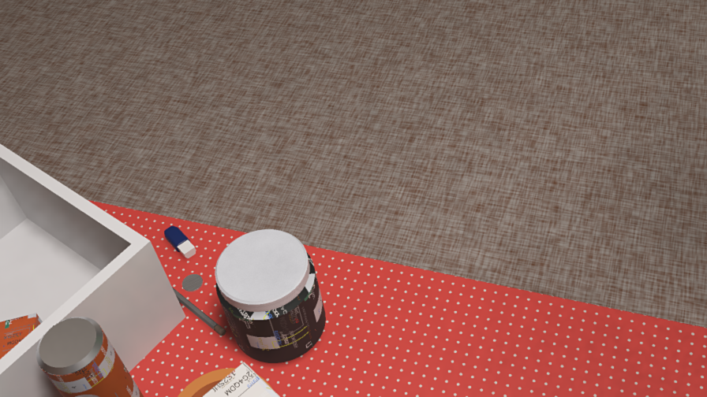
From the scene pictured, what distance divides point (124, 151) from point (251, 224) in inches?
16.73

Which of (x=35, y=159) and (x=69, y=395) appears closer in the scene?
(x=69, y=395)

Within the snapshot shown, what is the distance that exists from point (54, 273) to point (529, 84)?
4.549ft

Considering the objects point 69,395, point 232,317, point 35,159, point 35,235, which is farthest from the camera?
point 35,159

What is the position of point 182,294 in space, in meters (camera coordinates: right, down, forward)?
(-0.173, 0.097, 0.821)

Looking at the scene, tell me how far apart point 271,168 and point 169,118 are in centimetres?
34.2

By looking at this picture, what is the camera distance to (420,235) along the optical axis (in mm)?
1694

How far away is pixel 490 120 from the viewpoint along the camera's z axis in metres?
1.902

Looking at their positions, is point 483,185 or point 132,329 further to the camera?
point 483,185

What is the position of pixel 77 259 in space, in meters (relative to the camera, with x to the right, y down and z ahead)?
(-0.293, 0.065, 0.863)

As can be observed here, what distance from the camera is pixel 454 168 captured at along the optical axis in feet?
5.944

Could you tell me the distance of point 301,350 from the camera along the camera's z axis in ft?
2.445

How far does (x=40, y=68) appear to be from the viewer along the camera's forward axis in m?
2.230

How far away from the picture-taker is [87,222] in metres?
0.761

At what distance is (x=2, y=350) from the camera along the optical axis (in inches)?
29.85

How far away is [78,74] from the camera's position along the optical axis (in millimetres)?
2195

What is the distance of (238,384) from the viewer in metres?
0.525

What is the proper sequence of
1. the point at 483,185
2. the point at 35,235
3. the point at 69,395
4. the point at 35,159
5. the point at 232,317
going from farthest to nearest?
1. the point at 35,159
2. the point at 483,185
3. the point at 35,235
4. the point at 232,317
5. the point at 69,395

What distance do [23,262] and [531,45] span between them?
151.8cm

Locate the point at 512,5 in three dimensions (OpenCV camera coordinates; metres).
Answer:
(0.429, -0.523, 2.190)

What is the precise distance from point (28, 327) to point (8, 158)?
169mm

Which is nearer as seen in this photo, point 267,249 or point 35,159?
point 267,249

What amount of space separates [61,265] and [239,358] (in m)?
0.238
